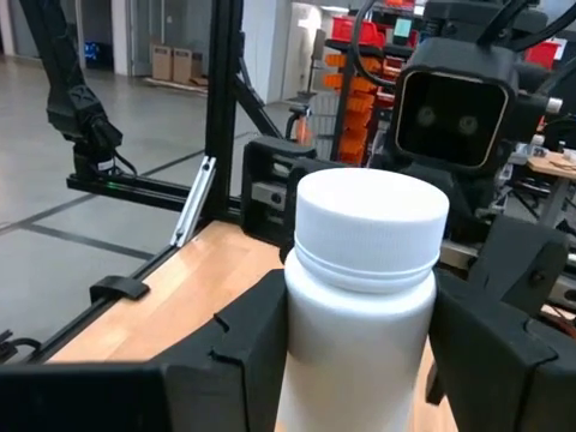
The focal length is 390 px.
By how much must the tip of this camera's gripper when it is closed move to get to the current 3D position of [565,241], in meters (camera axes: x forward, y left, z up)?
(0.025, -0.082, 0.010)

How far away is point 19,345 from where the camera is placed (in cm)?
34.3

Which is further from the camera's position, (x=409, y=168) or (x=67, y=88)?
(x=67, y=88)

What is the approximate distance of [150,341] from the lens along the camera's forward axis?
0.39 meters

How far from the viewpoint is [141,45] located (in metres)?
5.70

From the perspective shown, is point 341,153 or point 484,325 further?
point 341,153

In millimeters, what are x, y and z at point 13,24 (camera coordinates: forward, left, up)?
(5726, 3815, 2675)

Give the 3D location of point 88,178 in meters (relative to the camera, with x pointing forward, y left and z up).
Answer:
(0.707, 0.348, 0.066)

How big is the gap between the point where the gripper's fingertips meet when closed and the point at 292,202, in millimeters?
78

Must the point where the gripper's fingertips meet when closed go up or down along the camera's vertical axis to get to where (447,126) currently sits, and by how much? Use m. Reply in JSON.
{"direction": "up", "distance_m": 0.058}

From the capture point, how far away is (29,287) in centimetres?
180.1

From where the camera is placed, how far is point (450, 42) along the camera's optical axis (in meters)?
0.17

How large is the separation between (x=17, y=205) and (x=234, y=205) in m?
2.45

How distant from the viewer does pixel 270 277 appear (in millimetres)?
99

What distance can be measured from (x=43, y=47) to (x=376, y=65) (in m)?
2.03

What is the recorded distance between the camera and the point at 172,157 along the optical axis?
3540 millimetres

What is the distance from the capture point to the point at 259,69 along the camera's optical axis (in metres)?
5.27

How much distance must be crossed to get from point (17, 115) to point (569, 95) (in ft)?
18.75

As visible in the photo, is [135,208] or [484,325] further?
[135,208]

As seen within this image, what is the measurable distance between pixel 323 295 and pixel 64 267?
7.233 ft

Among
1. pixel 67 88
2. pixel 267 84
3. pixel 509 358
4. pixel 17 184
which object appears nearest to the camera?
pixel 509 358

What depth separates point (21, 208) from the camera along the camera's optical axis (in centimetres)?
251.3

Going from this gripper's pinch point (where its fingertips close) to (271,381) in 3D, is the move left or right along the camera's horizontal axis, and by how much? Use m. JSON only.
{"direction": "left", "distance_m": 0.022}

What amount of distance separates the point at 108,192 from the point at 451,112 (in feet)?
2.19

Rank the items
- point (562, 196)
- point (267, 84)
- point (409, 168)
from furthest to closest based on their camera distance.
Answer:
1. point (267, 84)
2. point (562, 196)
3. point (409, 168)

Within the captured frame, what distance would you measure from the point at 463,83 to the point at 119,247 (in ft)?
7.54

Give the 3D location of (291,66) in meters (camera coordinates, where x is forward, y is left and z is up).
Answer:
(5.257, -0.050, 2.010)
